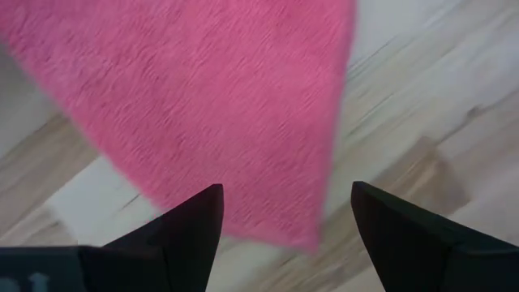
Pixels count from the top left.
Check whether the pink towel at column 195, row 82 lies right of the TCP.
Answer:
No.
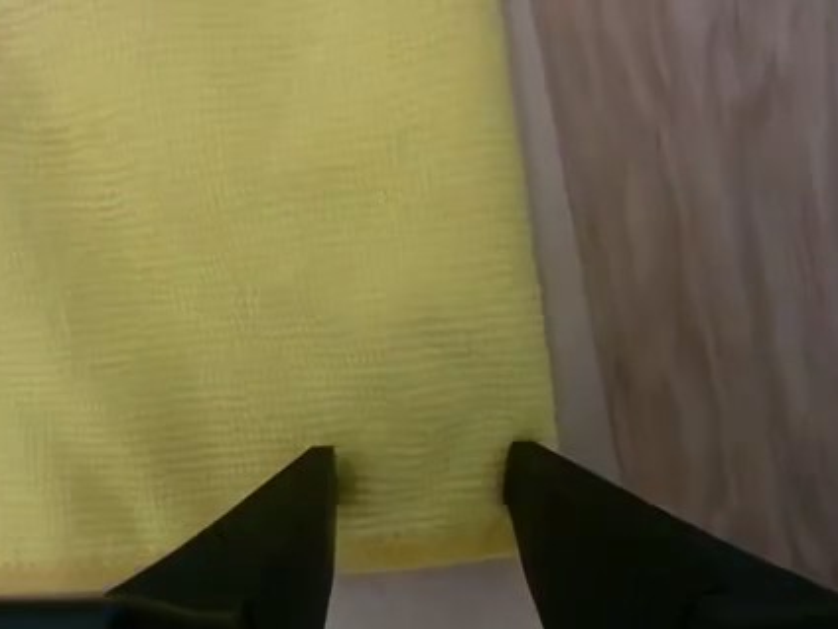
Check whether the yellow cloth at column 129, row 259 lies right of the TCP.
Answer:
No.
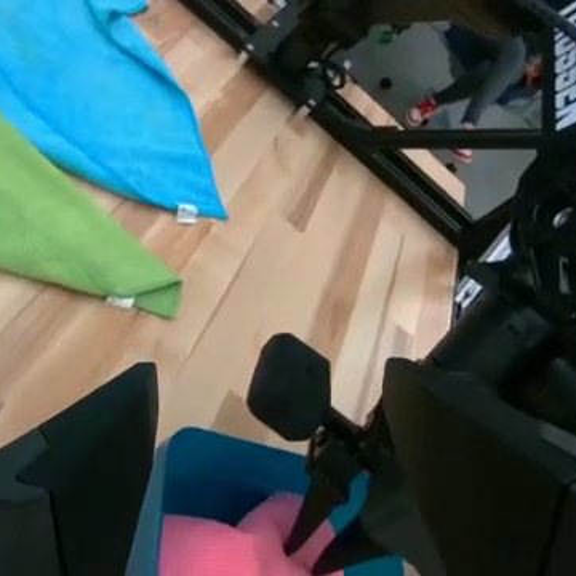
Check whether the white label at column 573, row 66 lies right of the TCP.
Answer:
Yes.
